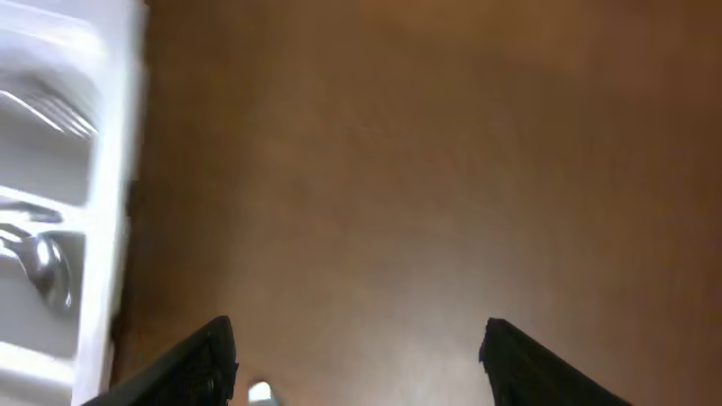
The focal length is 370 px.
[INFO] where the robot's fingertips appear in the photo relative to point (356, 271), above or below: below
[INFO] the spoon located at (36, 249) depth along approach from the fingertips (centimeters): 15.4
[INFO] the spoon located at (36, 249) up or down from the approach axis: down
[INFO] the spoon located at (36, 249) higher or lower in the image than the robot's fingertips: higher
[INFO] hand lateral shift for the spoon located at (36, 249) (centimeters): left: 23.7
